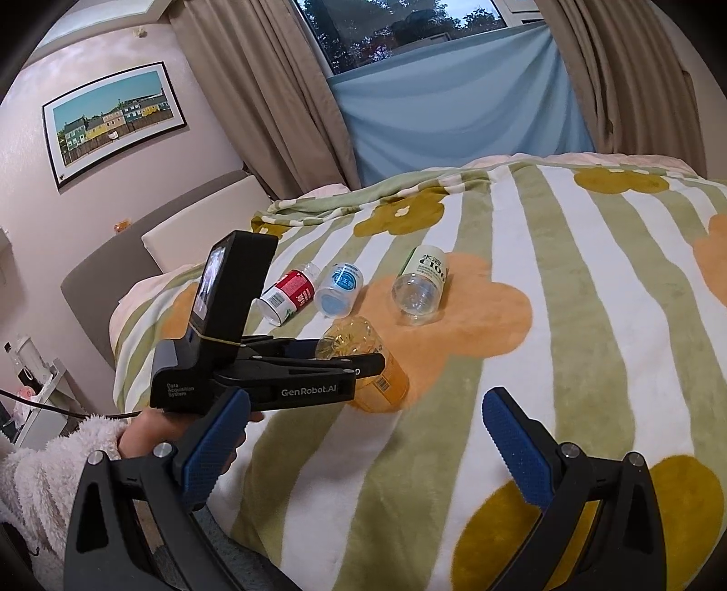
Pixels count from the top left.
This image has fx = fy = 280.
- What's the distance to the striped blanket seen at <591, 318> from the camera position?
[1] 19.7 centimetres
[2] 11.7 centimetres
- 1
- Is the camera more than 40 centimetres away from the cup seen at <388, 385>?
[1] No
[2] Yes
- 1
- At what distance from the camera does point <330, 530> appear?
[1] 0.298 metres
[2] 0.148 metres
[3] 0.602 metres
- 2
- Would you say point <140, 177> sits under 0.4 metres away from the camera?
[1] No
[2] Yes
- 1
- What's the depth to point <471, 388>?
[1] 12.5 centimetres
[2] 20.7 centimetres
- 2
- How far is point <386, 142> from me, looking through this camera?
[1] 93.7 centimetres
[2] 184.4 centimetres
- 1
